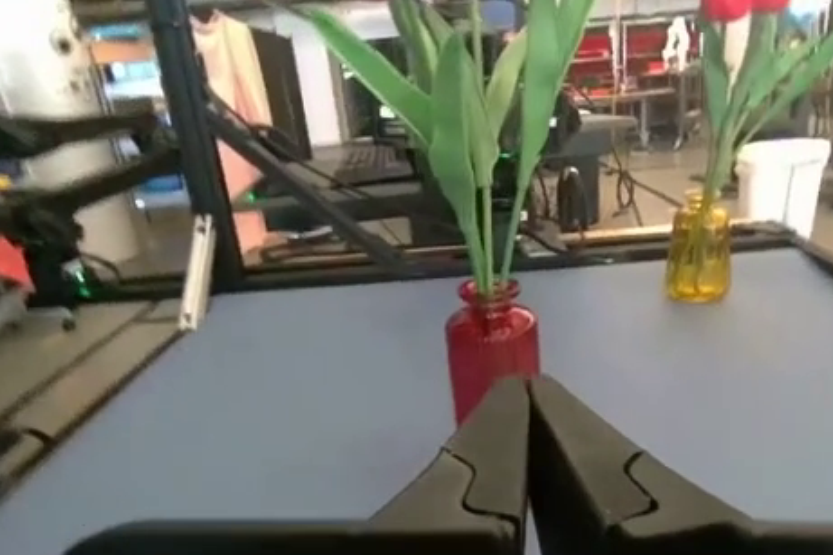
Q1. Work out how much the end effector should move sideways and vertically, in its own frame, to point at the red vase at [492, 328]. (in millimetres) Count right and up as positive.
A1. (1, -63)

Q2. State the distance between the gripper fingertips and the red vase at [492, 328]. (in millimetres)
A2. 197

